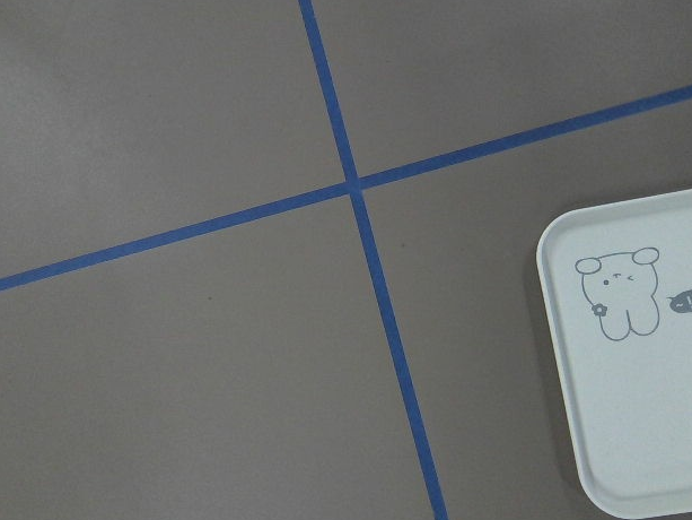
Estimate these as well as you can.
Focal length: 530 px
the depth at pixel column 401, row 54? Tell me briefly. From where the picture was taken, pixel column 401, row 54 is about 16.4 in away.
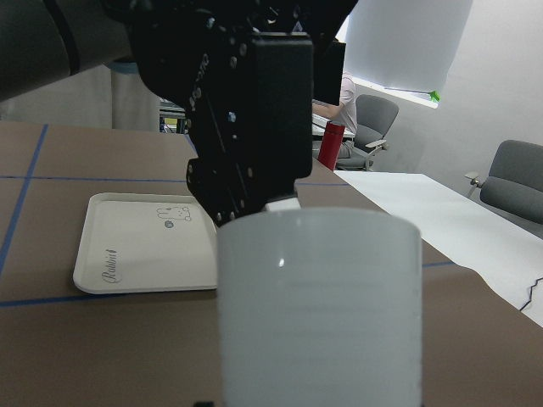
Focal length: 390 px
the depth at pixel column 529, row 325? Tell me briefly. From where the picture was taken, pixel column 529, row 325 is about 25.6 in away.
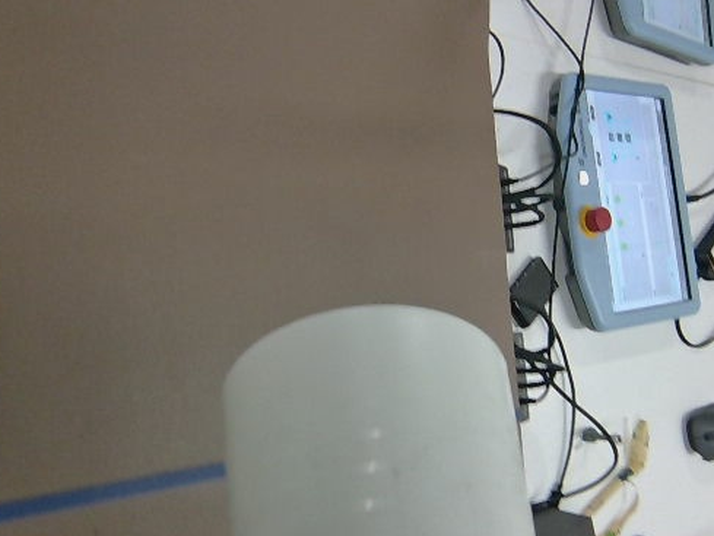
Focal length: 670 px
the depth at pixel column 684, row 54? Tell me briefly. From where the picture was taken, pixel column 684, row 54 is about 36.3 in away.
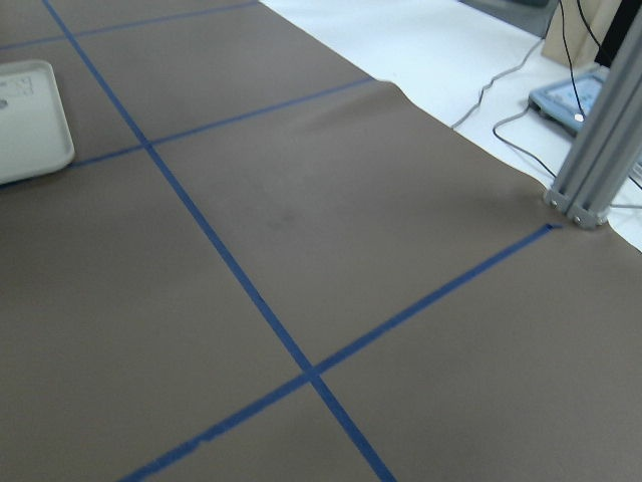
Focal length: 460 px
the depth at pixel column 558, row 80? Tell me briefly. From where the picture was taken, pixel column 558, row 80 is about 41.9 in away.
